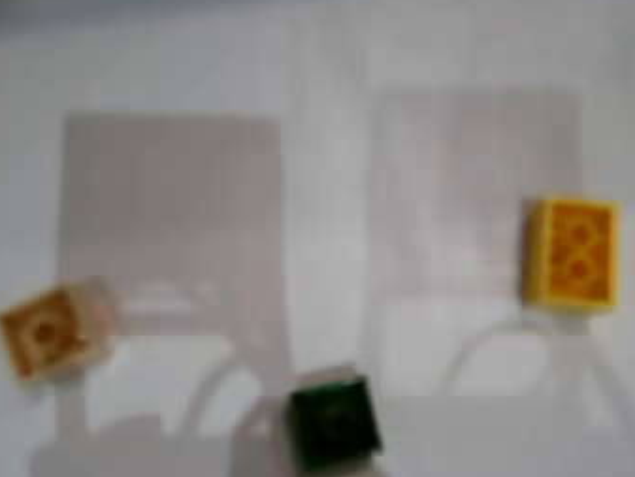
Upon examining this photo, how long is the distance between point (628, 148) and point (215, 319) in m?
0.117

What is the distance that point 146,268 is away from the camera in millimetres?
170

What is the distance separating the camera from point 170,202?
173 mm

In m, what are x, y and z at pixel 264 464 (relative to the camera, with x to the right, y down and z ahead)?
(-0.012, 0.054, 0.157)

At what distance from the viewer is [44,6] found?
0.189m

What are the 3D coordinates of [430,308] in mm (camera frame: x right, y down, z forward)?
(28, 18, 162)

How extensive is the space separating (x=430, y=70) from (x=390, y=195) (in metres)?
0.037

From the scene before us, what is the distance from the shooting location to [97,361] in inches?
6.50

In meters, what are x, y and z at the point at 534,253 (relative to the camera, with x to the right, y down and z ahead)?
(0.054, 0.004, 0.158)

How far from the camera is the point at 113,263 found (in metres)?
0.170

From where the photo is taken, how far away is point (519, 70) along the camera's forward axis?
0.175m

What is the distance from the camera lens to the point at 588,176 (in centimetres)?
16.7

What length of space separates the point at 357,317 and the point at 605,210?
0.067 m

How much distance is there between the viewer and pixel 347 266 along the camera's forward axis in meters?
0.166

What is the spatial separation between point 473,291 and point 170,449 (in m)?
0.083

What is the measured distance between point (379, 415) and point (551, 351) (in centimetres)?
4.6

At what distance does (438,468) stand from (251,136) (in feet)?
0.316

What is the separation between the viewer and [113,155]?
177 mm
